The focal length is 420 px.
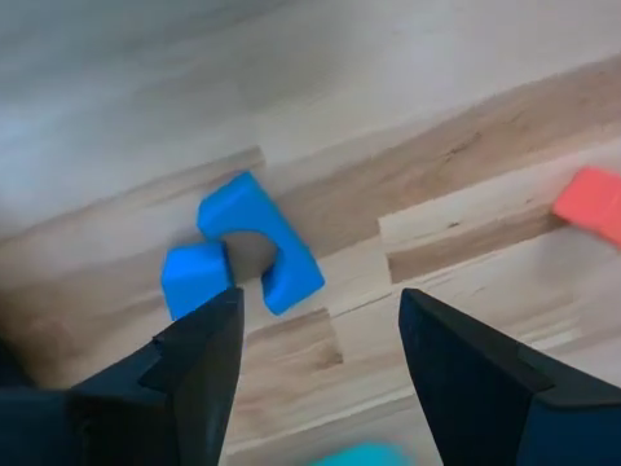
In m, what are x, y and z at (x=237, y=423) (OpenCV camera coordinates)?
(-0.047, 0.123, 0.267)

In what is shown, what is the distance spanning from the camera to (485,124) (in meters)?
0.22

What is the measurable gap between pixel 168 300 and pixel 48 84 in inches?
4.22

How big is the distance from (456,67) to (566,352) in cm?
21.2

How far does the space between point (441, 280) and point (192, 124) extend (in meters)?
0.16

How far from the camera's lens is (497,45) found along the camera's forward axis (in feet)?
0.67

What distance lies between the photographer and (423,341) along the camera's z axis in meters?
0.09

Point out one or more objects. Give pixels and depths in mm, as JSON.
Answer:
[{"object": "red-orange block", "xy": [607, 206], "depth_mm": 215}]

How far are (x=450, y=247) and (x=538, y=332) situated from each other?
9.8 cm

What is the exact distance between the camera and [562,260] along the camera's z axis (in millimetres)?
261

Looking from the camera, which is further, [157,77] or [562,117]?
[562,117]

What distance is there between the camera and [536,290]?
266 millimetres

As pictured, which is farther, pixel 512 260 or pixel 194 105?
pixel 512 260

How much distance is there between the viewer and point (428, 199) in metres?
0.23

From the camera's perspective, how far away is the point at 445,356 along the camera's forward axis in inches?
3.27

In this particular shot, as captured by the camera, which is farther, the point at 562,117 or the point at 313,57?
the point at 562,117

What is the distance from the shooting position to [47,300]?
0.693ft

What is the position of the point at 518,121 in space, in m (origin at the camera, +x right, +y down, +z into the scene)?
(0.106, -0.057, 0.219)
